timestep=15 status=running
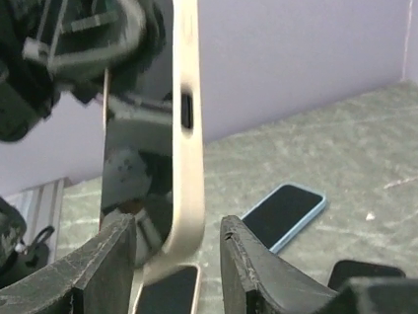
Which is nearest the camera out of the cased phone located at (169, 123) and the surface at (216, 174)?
The cased phone located at (169, 123) is the nearer one.
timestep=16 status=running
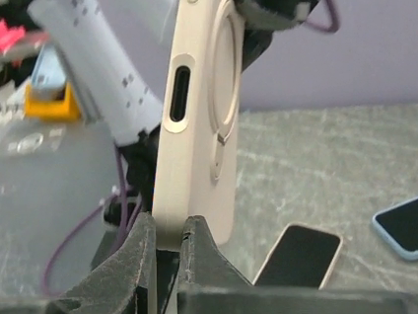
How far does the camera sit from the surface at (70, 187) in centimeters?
Depth: 73.1 cm.
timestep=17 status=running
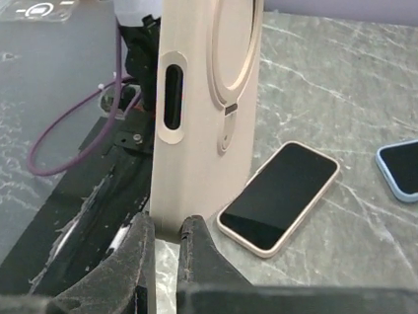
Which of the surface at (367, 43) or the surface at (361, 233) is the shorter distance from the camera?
The surface at (361, 233) is in front.
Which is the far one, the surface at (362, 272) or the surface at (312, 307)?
The surface at (362, 272) is the more distant one.
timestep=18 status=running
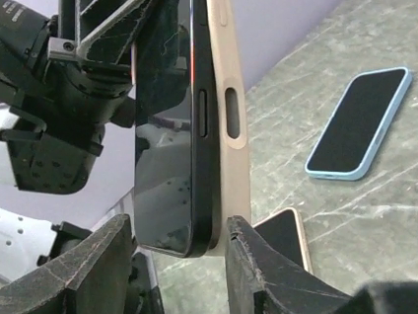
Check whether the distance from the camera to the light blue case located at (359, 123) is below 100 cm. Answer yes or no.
Yes
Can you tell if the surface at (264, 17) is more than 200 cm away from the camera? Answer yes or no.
No
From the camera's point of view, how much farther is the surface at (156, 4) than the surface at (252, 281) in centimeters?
About 10.4 cm further away.
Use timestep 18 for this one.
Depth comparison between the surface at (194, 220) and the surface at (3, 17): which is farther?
The surface at (3, 17), I'd say.
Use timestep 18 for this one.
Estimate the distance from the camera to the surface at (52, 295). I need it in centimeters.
It's roughly 7.5 cm from the lens.
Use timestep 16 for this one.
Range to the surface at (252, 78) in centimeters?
Roughly 80.0 cm from the viewpoint.
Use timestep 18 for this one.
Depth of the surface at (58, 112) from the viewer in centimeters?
It's 33.0 cm away.
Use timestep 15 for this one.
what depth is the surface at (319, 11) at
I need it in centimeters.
Roughly 78.7 cm.
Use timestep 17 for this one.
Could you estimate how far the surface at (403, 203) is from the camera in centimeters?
About 46.9 cm.
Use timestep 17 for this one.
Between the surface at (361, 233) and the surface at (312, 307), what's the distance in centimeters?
I get 44.9 cm.
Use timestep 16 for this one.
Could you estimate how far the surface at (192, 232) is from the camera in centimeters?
I'd estimate 12.1 cm.
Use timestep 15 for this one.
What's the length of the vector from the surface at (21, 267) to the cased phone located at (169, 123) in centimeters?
It's about 48.0 cm.
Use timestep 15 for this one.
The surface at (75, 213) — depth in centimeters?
Roughly 71.7 cm from the viewpoint.
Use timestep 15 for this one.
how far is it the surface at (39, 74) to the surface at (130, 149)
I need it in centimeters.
20.2 cm
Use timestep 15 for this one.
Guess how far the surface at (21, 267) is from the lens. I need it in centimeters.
Approximately 54.9 cm.
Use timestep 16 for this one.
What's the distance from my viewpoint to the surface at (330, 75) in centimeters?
Looks like 77.0 cm.
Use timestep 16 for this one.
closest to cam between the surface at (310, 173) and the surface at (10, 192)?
The surface at (310, 173) is the nearer one.
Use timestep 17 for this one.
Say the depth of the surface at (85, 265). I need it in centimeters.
Roughly 45.3 cm from the viewpoint.
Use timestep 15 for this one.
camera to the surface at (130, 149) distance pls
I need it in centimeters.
Around 18.6 cm.
